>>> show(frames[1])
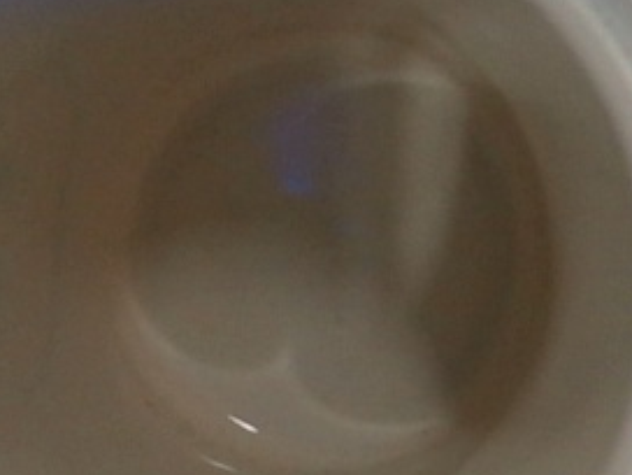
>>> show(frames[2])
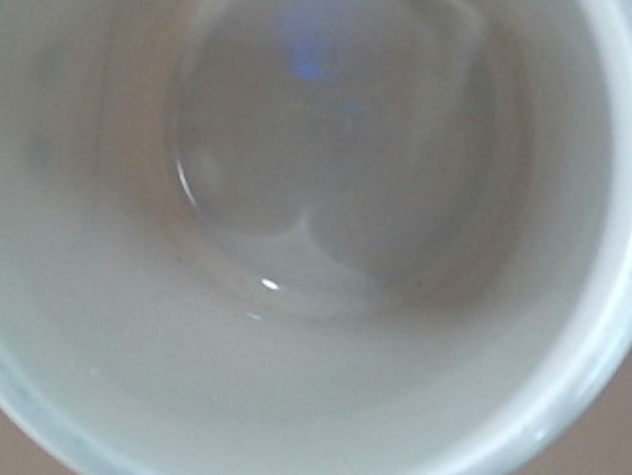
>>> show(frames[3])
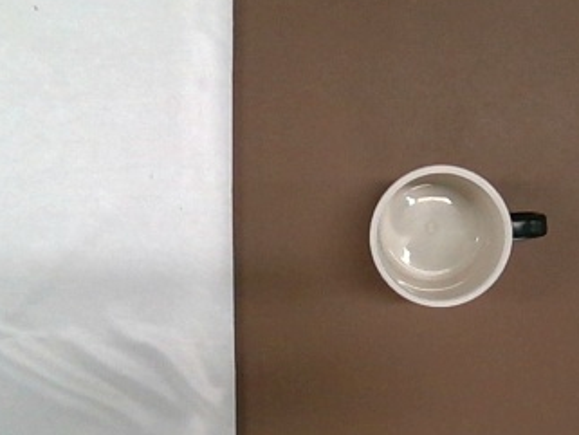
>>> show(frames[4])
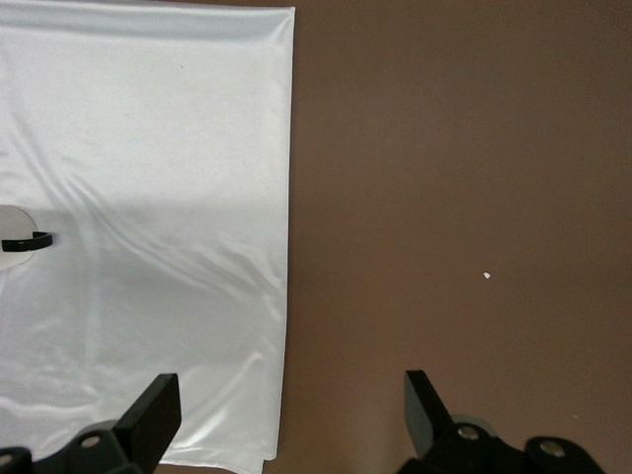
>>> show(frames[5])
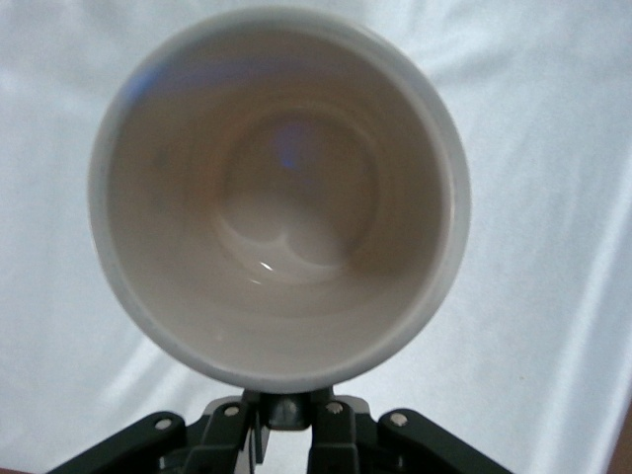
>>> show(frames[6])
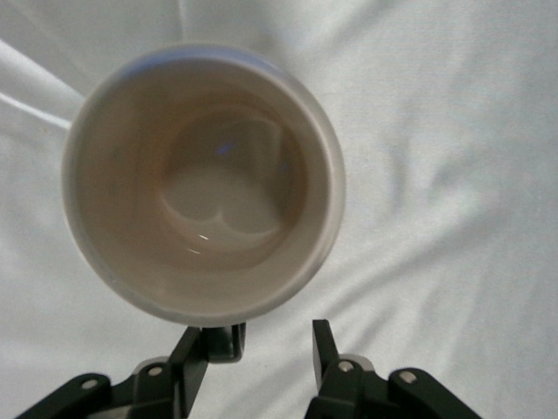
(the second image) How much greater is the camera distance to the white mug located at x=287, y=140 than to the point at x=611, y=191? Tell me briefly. Estimated 0.086 meters.
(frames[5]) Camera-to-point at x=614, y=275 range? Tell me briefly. About 0.284 meters.
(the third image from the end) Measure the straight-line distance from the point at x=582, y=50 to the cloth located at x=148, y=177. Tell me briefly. Roughly 0.619 meters.
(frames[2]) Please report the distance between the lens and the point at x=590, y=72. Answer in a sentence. The camera is 0.101 meters from the point at x=590, y=72.
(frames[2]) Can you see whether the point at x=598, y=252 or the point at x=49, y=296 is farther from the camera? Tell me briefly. The point at x=49, y=296, I'd say.
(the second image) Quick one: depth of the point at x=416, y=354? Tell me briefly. About 0.136 meters from the camera.
